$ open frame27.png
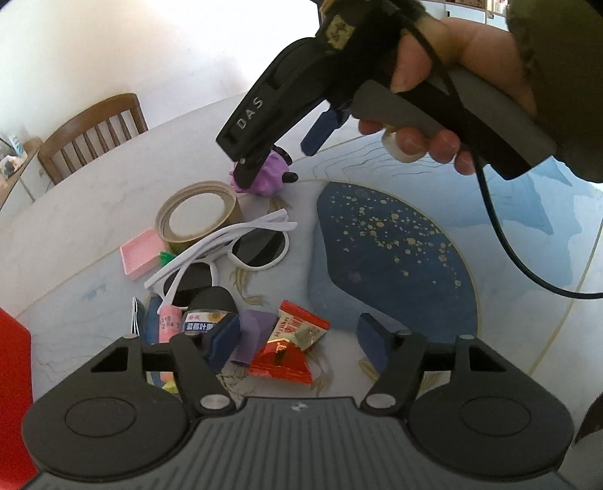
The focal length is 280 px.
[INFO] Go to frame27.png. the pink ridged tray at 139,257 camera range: 22 centimeters
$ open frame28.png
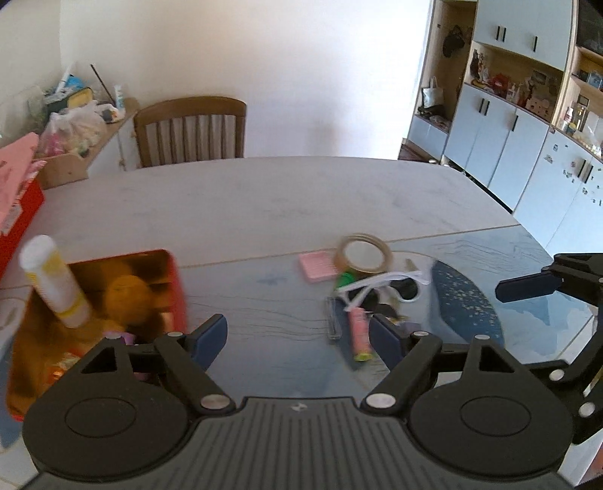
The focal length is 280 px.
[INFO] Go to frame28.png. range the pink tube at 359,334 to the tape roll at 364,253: 12 centimeters
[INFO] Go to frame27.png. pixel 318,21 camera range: 95 centimeters
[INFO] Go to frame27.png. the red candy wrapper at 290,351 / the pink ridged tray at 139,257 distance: 17 centimeters
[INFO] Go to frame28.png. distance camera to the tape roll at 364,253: 36 centimeters
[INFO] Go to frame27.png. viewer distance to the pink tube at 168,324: 17 centimeters
